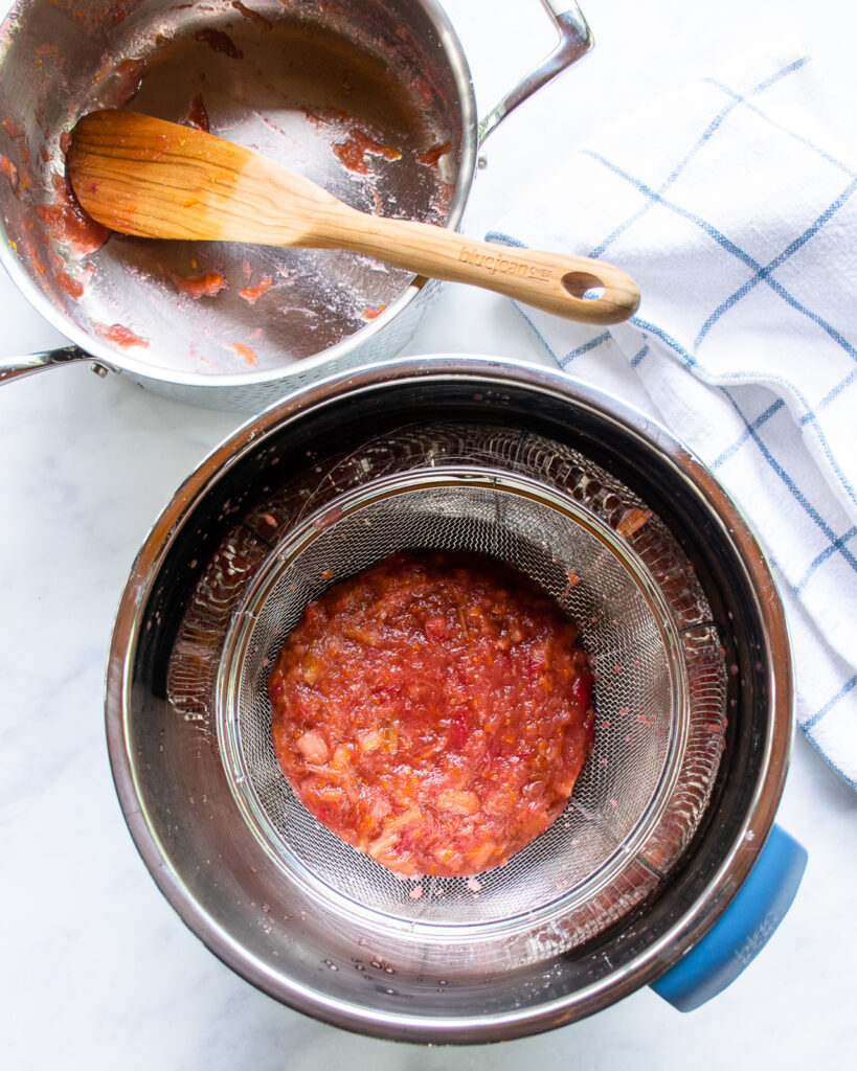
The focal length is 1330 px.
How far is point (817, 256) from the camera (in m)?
0.672
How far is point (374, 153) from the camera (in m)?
0.697
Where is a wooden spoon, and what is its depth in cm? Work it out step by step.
Pixel: (302, 212)
Endpoints: (66, 157), (636, 306)
Size in the image = √((636 - 66)² + (306 - 157)²) = 589 px
Real size ≈ 28.6 cm
Depth = focal length × real size / size in the image = 1330 × 28.6 / 589 = 64.6 cm
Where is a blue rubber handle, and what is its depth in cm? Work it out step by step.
Pixel: (739, 927)
Endpoints: (677, 1006), (799, 845)
Size in the image = √((799 - 677)² + (1006 - 845)²) = 202 px
Real size ≈ 8.6 cm
Depth = focal length × real size / size in the image = 1330 × 8.6 / 202 = 56.6 cm
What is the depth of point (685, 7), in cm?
72.0
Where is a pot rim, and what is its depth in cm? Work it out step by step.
Pixel: (737, 842)
Endpoints: (239, 430), (673, 960)
Size in the image = √((673 - 239)² + (960 - 430)²) = 685 px
Real size ≈ 28.8 cm
Depth = focal length × real size / size in the image = 1330 × 28.8 / 685 = 55.9 cm
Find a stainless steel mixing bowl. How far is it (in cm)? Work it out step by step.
Pixel: (305, 902)
Endpoints: (171, 505), (743, 961)
Size in the image = √((743 - 171)² + (961 - 505)²) = 732 px
Real size ≈ 32.2 cm
Depth = focal length × real size / size in the image = 1330 × 32.2 / 732 = 58.5 cm
